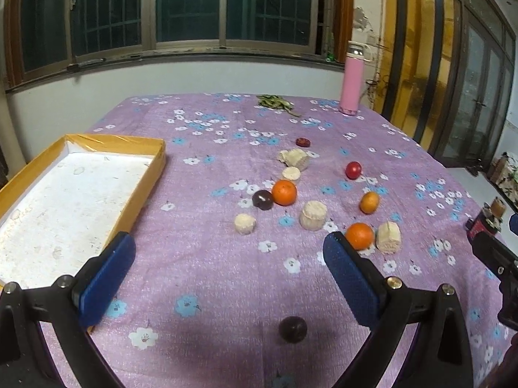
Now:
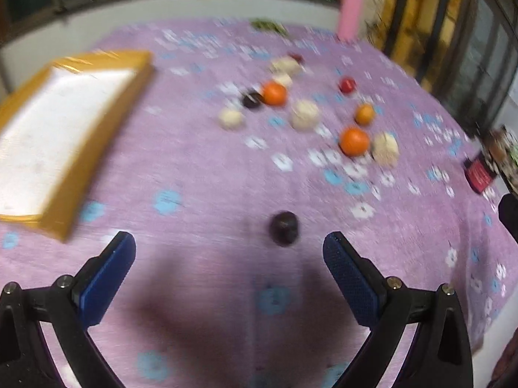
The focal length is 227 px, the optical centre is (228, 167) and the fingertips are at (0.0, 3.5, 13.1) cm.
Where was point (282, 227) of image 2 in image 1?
[291, 329]
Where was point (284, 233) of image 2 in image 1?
[293, 334]
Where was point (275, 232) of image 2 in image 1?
[285, 333]
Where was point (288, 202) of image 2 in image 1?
[297, 304]
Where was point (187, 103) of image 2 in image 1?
[200, 201]
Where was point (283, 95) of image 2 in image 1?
[292, 194]
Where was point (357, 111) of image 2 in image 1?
[362, 199]
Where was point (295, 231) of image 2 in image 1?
[303, 331]
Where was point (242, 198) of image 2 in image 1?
[255, 303]
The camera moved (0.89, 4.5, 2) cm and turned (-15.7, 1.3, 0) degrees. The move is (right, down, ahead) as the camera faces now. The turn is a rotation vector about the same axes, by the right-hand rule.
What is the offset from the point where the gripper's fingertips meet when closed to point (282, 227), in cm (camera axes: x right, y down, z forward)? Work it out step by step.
Match in image 1: (291, 329)
Lens distortion: too large to triangulate
Depth by eye: about 14.9 cm
Right of the camera: about 3.7 cm
Down from the camera: about 4.1 cm
From the fingertips = (right, down, depth) - fingertips = (3.7, 4.1, 14.9) - (0.0, 3.5, 13.1) = (3.7, 0.6, 1.8) cm
Between the fingers? no
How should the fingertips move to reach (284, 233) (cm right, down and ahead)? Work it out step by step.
Match in image 1: (293, 334)
Lens distortion: too large to triangulate
Depth by eye: about 14.9 cm
Right of the camera: about 3.9 cm
Down from the camera: about 4.6 cm
From the fingertips = (right, down, depth) - fingertips = (3.9, 4.6, 14.9) - (0.0, 3.5, 13.1) = (3.9, 1.1, 1.8) cm
Between the fingers? maybe
